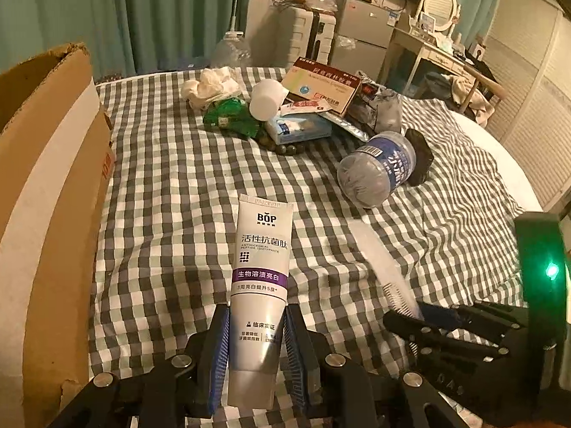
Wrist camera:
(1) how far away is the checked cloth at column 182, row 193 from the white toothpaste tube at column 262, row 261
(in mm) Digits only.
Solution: 147
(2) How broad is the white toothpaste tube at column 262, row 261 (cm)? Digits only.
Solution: 2.8
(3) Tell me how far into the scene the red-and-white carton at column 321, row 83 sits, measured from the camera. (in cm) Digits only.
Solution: 30.8
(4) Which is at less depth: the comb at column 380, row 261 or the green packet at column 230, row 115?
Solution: comb
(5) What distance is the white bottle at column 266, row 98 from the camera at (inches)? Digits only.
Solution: 9.8
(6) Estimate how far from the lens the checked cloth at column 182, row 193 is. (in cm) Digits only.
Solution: 24.0
